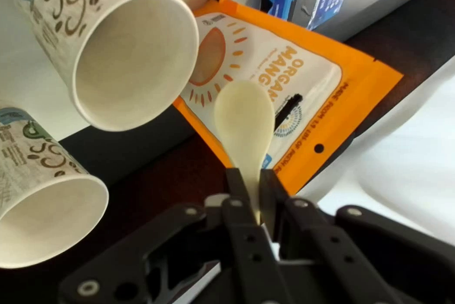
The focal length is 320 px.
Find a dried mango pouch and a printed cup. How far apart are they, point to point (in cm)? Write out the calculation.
Dried mango pouch: at (260, 49), depth ~ 29.0 cm
Printed cup: at (40, 200), depth ~ 26.8 cm
Offset across the image ~ 23.3 cm
Depth offset = 29.0 - 26.8 = 2.2 cm
Total distance = sqrt(offset across the image**2 + depth offset**2) = sqrt(23.3**2 + 2.2**2) = 23.4 cm
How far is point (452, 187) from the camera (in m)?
1.136
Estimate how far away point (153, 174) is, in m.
0.856
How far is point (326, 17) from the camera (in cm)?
47.6
